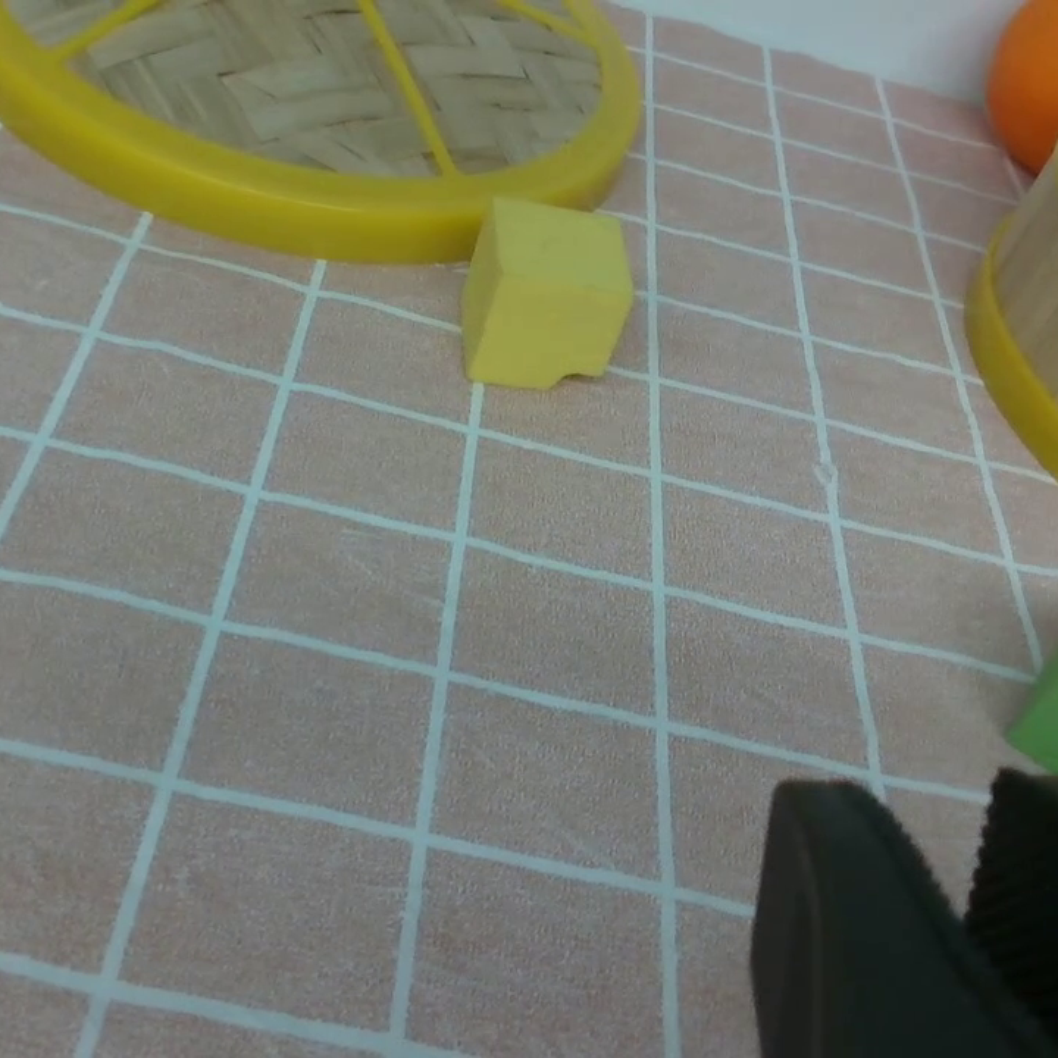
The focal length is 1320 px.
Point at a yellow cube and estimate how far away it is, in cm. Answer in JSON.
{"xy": [548, 296], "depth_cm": 32.6}
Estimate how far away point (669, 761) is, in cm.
27.3
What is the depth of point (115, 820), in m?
0.23
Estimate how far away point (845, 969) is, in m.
0.09
